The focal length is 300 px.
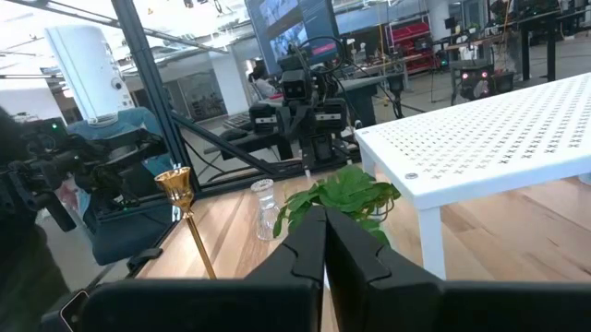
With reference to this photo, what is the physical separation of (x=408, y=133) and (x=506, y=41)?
14.771 ft

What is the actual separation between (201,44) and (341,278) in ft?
15.493

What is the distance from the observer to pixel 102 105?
3.543 meters

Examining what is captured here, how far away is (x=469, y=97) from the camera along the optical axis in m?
3.419

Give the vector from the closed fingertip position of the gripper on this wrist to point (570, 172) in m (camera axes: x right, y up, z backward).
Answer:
(0.169, 0.015, -0.085)

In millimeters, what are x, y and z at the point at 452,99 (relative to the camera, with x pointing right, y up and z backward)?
(1877, 818, -3564)

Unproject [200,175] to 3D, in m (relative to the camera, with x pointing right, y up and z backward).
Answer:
(-0.259, -0.023, -0.818)

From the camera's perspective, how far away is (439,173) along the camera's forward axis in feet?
0.717

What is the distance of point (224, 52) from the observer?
428.0 centimetres

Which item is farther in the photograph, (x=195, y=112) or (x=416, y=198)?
(x=195, y=112)

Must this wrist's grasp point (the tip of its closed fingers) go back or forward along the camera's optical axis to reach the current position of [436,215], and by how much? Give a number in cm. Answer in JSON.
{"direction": "forward", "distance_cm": 9.6}

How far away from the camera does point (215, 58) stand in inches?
169.27

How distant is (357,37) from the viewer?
4.151 metres

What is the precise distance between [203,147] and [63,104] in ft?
12.837

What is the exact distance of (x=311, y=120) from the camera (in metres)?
0.599

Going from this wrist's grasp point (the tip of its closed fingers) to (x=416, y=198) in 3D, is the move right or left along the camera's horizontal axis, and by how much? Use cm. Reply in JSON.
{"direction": "right", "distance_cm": 7.0}

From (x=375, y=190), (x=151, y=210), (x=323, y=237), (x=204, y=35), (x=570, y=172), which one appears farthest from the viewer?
(x=204, y=35)

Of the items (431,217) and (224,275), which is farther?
(224,275)

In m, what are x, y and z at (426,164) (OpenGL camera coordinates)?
(0.105, 0.002, -0.241)

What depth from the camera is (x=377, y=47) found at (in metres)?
4.179

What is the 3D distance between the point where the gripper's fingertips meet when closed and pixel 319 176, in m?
0.615

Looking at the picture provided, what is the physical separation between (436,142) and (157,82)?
2.080 feet

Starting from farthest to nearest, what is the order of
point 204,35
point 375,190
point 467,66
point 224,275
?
1. point 204,35
2. point 467,66
3. point 224,275
4. point 375,190

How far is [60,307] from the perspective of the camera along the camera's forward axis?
0.361 m

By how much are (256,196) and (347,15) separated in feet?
13.364

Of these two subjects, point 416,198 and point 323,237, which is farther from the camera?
point 416,198

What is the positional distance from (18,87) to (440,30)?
524.0 cm
